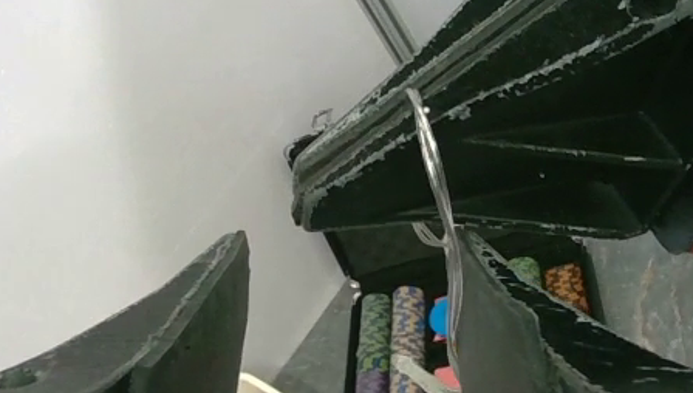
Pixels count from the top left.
Seen from the camera, pixel (203, 105) lies at a depth of seventy-seven centimetres.
In this image, pixel (271, 268) is behind pixel (604, 79) by roughly seventy-four centimetres.
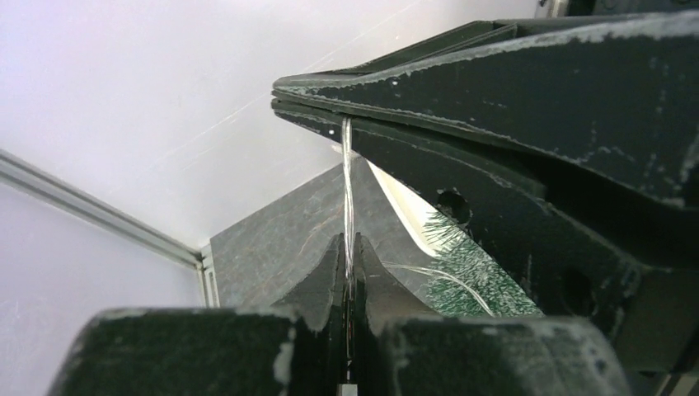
Seen from the camera, pixel (346, 257) lies at a depth of twelve centimetres.
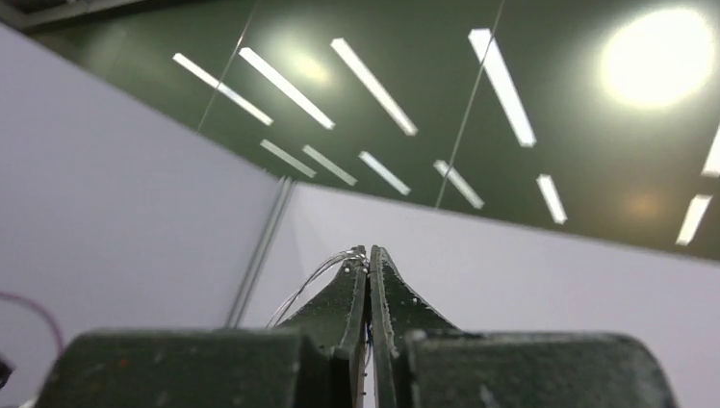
Seen from the camera, pixel (451, 174) lies at a depth of one hundred sixteen centimetres.
